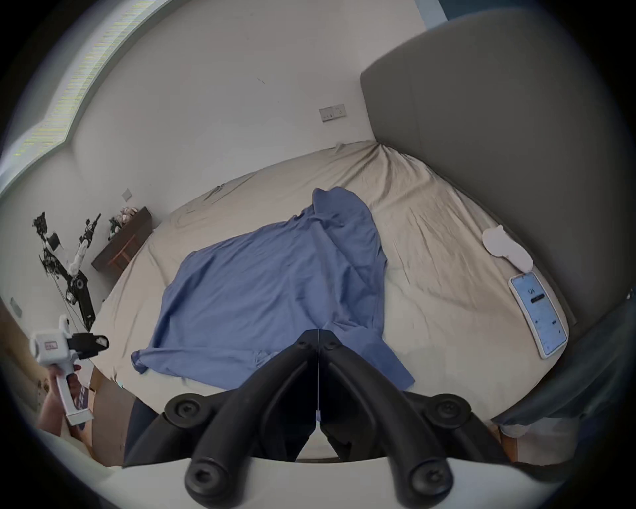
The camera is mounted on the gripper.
I wonder if pixel (x=346, y=196) is further away from the camera than pixel (x=203, y=192).

no

In this image, is pixel (x=362, y=97) over 200 cm away from the camera?

no

Pixel (x=161, y=177) is further than pixel (x=366, y=218) by how much in centimeters?

79.5

Estimate how far pixel (x=362, y=97) lies from pixel (x=346, y=196) in the physical scene. [centimeters]

102.8

